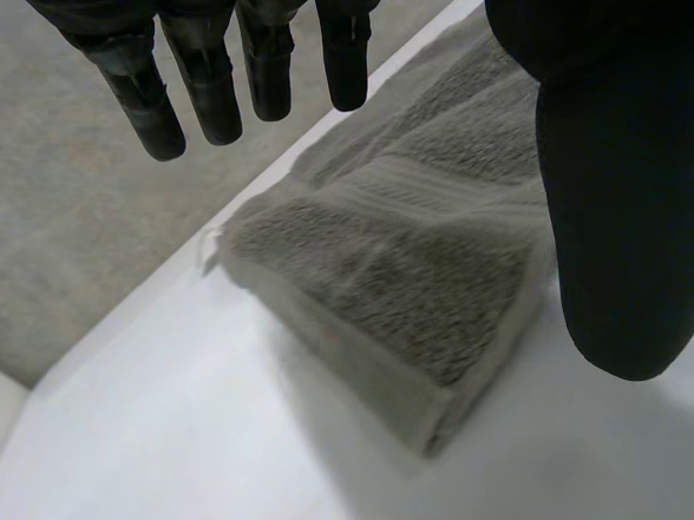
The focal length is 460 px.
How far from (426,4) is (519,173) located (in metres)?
0.630

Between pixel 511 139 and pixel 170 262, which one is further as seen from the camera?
pixel 170 262

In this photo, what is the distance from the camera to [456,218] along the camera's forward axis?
0.182 metres

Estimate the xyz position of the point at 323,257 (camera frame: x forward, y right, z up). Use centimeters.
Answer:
(23.4, -1.1, 0.1)

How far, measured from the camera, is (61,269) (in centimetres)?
58.0

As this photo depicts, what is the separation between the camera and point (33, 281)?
572 mm

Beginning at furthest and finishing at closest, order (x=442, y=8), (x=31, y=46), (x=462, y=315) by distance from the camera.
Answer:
(x=442, y=8), (x=31, y=46), (x=462, y=315)

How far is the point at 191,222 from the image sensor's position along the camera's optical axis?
62.6cm

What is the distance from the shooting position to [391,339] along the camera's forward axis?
0.162 meters

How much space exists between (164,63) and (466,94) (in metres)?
0.472

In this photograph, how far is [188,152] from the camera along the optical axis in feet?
1.996

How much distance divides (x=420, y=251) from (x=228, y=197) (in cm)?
49.8

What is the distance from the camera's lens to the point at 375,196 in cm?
22.6

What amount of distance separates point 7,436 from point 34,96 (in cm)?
37.9

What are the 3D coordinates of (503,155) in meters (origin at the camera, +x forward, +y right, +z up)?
(0.182, 0.062, 0.041)

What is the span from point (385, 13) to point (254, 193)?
33.1cm

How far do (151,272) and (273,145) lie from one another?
0.238 meters

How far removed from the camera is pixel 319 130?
626mm

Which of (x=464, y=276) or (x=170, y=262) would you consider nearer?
(x=464, y=276)

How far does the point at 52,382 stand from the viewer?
0.539m

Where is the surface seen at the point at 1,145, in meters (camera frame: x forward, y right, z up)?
(0.533, -0.390, 0.130)

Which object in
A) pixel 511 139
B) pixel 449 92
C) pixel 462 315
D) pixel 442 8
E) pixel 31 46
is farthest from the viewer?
pixel 442 8

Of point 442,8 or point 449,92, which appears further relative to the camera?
point 442,8
